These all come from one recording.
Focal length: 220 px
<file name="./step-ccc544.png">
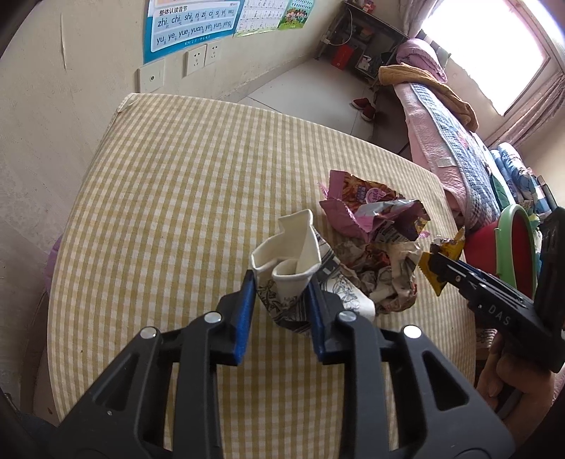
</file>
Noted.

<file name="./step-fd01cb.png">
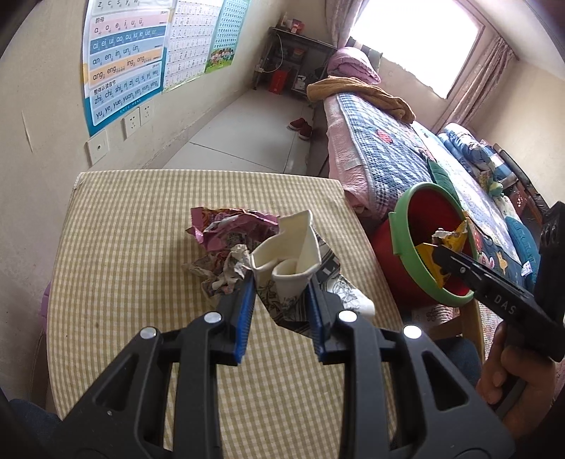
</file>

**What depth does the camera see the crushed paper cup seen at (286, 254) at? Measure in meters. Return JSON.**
{"estimate_m": 0.113}

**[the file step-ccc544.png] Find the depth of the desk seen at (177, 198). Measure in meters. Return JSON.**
{"estimate_m": 0.170}

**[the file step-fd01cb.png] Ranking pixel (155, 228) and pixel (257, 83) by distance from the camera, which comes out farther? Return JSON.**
{"estimate": "pixel (257, 83)"}

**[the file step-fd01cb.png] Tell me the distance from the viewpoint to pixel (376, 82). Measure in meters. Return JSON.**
{"estimate_m": 1.621}

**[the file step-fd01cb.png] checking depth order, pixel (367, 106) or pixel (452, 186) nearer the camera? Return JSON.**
{"estimate": "pixel (452, 186)"}

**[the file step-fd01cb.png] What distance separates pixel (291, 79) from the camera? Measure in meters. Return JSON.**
{"estimate_m": 2.045}

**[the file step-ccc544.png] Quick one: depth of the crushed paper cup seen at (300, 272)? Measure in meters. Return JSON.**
{"estimate_m": 0.105}

